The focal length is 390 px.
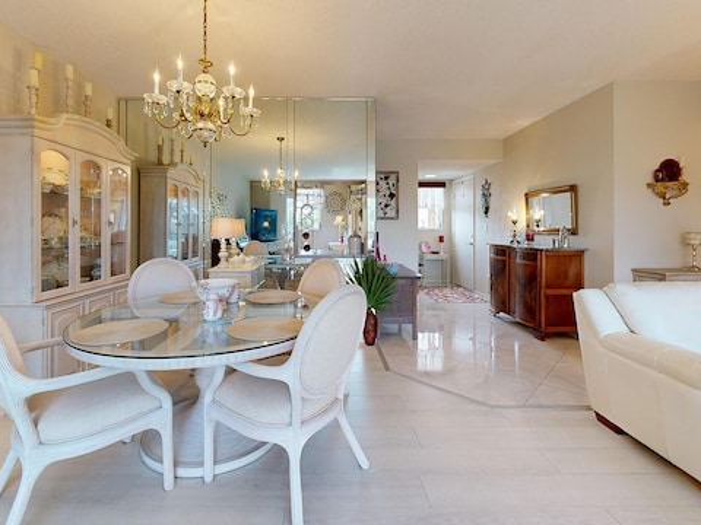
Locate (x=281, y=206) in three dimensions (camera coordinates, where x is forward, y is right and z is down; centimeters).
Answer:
(418, -77, -61)

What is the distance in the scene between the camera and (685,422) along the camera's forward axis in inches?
66.1

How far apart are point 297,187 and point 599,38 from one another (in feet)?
9.17

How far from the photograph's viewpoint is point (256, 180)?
4227 millimetres

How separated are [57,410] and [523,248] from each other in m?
4.36

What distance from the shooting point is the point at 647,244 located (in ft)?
12.6

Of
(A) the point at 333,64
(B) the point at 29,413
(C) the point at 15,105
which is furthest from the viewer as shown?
(A) the point at 333,64

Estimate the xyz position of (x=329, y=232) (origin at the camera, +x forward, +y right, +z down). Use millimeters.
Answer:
(4204, -243, -326)

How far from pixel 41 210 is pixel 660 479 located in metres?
3.63

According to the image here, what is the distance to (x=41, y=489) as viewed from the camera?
1572mm

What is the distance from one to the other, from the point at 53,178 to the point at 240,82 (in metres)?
1.83

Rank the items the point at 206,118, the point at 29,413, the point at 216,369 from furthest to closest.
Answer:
the point at 206,118 > the point at 216,369 > the point at 29,413

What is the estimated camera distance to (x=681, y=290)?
215 centimetres

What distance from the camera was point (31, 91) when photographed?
7.64 feet

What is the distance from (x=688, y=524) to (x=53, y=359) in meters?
3.34

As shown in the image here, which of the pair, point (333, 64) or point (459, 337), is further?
point (459, 337)

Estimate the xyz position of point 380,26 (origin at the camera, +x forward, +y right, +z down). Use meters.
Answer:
(2.64, 0.19, -1.60)

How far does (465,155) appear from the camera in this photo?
600 cm

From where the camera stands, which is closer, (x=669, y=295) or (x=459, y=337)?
(x=669, y=295)

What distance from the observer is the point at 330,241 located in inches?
172

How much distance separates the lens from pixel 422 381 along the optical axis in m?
2.94

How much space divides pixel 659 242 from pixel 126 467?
462 centimetres

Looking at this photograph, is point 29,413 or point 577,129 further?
point 577,129
